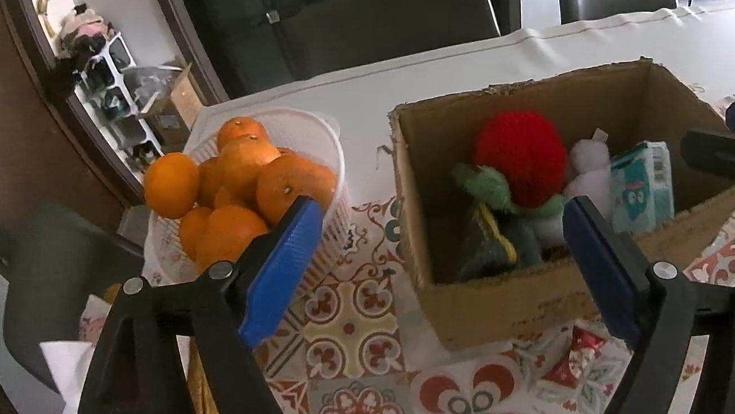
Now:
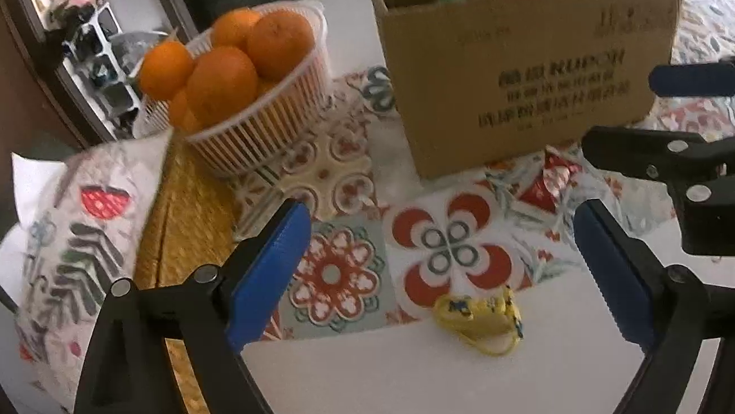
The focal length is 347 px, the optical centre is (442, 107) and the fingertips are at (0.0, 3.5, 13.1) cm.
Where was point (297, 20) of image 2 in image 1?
[311, 177]
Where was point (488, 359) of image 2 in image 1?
out of view
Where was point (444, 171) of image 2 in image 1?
[472, 346]
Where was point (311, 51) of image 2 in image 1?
[329, 206]
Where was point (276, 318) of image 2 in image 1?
out of view
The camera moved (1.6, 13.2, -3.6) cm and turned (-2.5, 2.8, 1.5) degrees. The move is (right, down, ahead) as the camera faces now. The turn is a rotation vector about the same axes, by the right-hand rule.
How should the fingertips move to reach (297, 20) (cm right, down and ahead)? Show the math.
In image 1: (311, 177)
Lens distortion: too large to triangulate
Estimated depth ≈ 30.1 cm
Right of the camera ≈ -13.7 cm
Down from the camera ≈ -8.2 cm
Offset = (right, down, depth) - fingertips = (-13.7, -8.2, 30.1) - (0.0, 3.5, 13.1) = (-13.7, -11.7, 17.0) cm
Between the fingers? no
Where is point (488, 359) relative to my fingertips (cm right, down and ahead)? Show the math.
In image 1: out of view, so can't triangulate
Estimated depth ≈ 17.6 cm
Right of the camera ≈ 2.9 cm
Down from the camera ≈ 16.0 cm
Offset = (right, down, depth) - fingertips = (2.9, 16.0, 17.6) - (0.0, 3.5, 13.1) = (2.9, 12.5, 4.5) cm
Between the fingers? no
